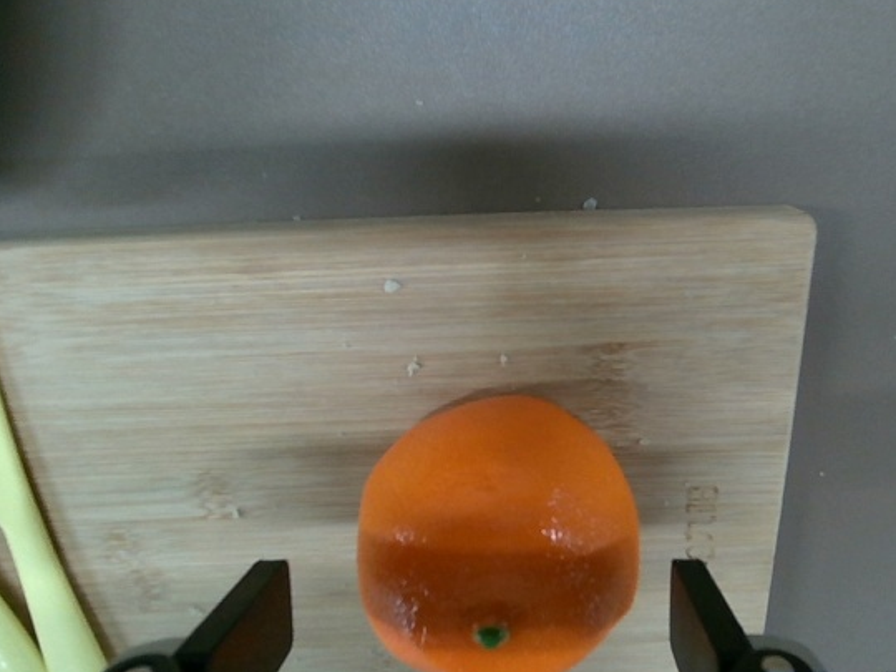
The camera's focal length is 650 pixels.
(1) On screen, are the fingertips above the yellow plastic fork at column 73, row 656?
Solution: yes
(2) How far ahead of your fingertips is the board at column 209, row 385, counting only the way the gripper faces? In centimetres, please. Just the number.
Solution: 2.5
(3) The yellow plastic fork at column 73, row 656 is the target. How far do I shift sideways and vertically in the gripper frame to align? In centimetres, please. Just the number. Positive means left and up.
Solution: 14.3, -5.3
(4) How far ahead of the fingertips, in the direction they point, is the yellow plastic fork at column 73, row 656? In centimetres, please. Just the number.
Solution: 4.8
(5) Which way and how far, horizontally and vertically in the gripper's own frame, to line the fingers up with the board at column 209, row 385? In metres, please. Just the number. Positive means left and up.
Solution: 0.080, 0.044
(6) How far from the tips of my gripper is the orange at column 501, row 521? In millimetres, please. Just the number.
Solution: 29
